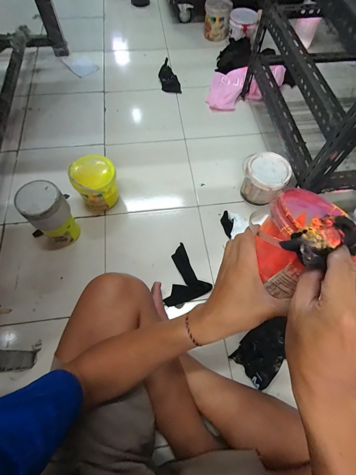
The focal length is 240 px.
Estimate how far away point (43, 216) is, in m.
0.615
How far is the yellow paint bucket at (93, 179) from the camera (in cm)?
74.7
